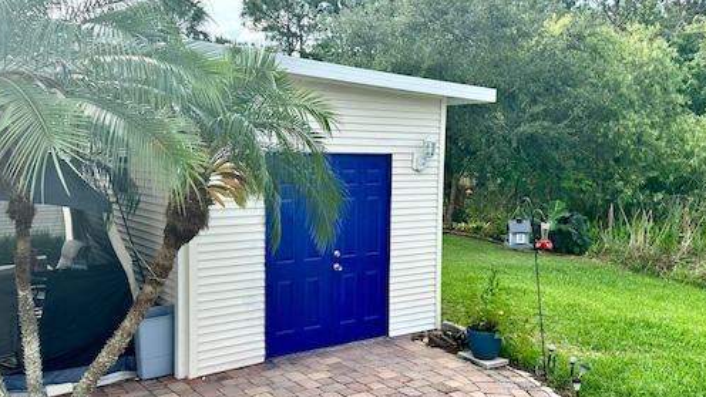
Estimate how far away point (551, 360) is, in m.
5.750
